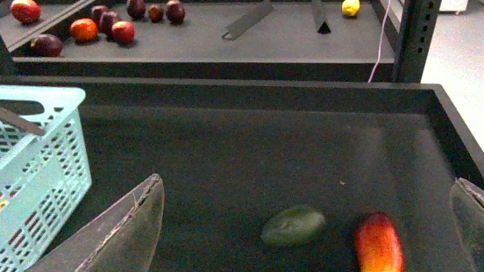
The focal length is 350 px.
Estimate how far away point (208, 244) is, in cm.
53.3
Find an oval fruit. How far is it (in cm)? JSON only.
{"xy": [380, 253], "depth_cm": 45.8}
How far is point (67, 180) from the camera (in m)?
0.555
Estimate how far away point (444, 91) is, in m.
0.772
